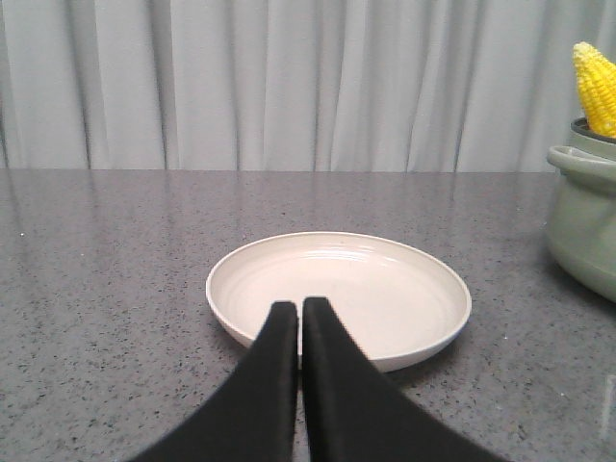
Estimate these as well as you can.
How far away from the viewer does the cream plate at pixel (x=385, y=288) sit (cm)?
40.1
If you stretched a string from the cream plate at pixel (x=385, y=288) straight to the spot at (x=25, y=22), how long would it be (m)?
0.663
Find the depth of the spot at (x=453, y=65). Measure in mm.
771
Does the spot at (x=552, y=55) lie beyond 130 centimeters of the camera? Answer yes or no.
No.
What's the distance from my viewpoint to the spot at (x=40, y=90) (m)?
0.747
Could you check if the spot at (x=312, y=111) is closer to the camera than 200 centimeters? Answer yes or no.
Yes.
